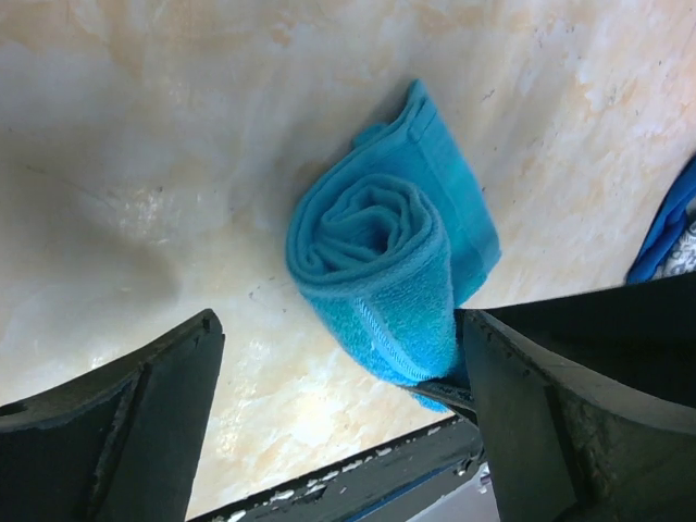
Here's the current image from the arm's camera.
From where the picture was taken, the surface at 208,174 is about 142 mm away.
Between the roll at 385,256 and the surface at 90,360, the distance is 99 mm.
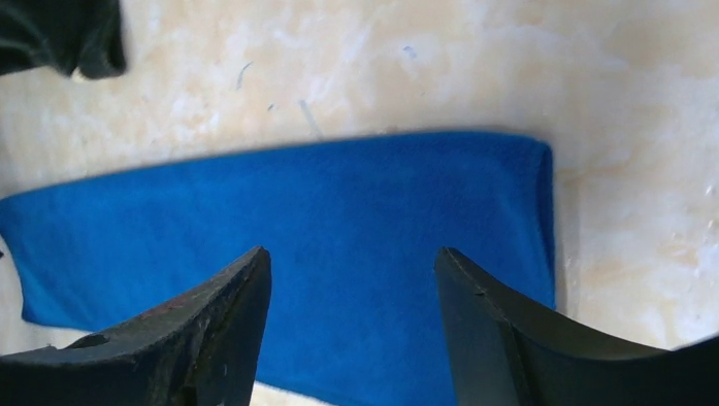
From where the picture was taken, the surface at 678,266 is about 153 mm away.
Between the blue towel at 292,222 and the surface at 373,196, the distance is 58 mm.
